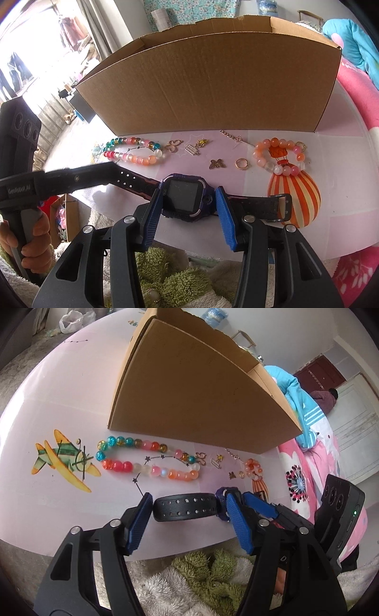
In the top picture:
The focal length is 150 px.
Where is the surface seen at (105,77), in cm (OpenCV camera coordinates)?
(-8.5, -8.2, 11.7)

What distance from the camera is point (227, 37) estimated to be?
0.237ft

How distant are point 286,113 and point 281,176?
0.06 meters

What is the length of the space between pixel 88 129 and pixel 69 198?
765 mm

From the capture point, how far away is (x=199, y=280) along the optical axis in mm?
114

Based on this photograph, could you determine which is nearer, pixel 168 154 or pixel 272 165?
pixel 272 165

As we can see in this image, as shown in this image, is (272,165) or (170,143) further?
(170,143)

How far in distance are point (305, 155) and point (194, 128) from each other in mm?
135

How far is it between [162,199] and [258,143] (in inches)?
4.24

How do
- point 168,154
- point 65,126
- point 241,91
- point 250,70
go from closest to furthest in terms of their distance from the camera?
point 250,70, point 241,91, point 168,154, point 65,126

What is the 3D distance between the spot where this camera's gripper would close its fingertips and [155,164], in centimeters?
6.2

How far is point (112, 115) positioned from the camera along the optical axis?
0.17m

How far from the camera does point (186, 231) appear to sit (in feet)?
0.39

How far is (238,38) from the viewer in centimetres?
7.2

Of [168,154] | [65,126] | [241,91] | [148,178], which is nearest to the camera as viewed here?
[241,91]

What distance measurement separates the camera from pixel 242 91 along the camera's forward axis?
11.4 cm

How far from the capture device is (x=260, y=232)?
0.06 meters

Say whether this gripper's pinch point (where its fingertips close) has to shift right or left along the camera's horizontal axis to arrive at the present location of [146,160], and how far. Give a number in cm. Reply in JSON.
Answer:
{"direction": "left", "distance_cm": 5.0}

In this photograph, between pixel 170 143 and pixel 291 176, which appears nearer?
pixel 291 176

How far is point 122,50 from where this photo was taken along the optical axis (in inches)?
7.83

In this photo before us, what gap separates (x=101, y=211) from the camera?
15.4cm

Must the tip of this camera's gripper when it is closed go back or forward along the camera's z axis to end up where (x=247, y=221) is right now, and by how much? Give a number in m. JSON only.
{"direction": "back", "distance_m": 0.057}

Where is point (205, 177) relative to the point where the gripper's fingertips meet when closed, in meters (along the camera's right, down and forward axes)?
(0.016, -0.016, 0.013)

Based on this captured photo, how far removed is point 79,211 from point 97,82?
0.99 metres

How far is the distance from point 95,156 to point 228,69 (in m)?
0.23

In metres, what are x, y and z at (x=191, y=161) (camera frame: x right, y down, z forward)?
(0.004, 0.004, 0.157)

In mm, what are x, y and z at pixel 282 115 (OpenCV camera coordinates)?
(98, -43, 124)
